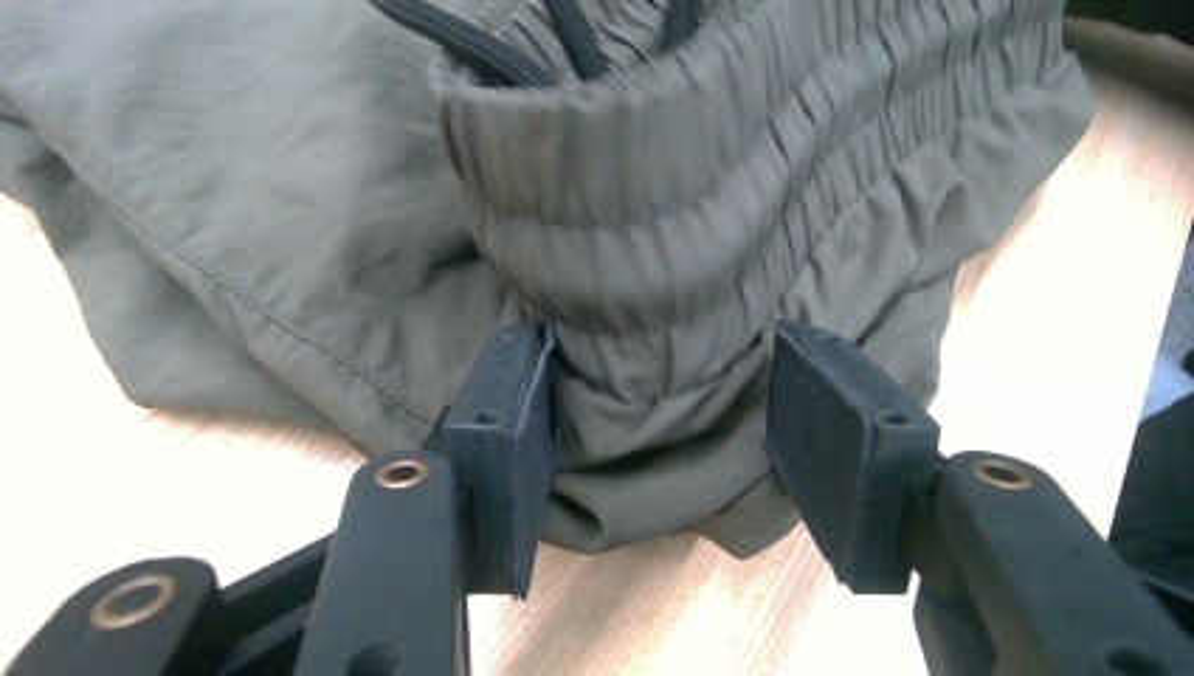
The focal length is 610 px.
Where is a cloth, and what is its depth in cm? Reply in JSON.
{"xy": [316, 207], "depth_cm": 13.8}
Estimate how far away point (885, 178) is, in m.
0.15
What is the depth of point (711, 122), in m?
0.10
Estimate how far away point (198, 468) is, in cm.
13.5
